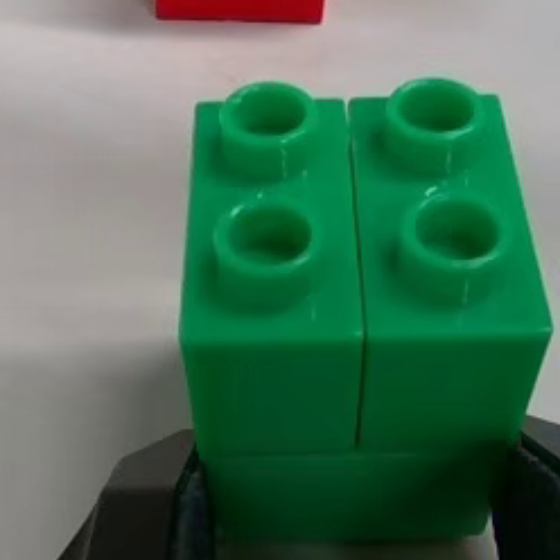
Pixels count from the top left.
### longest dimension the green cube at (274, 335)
3.8 cm

